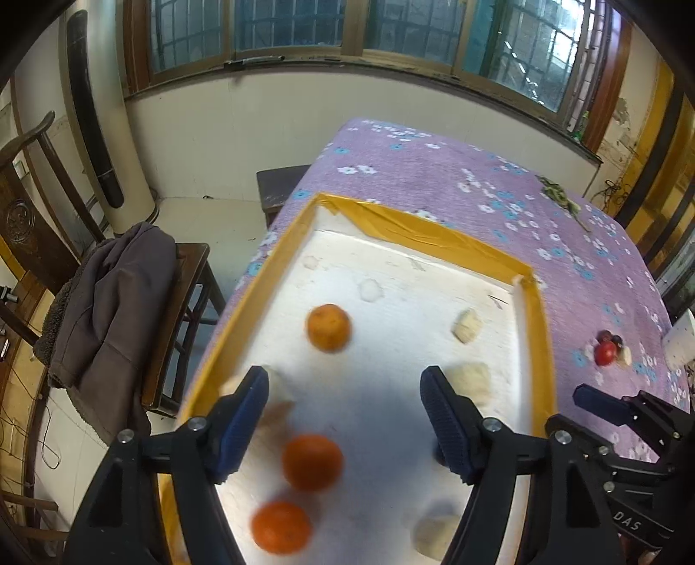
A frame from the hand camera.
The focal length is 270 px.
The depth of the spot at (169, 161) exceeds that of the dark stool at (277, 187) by 46.0 centimeters.
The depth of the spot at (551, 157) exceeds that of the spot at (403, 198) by 55.0 centimeters.
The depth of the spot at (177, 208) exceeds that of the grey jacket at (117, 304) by 103.5 centimeters.
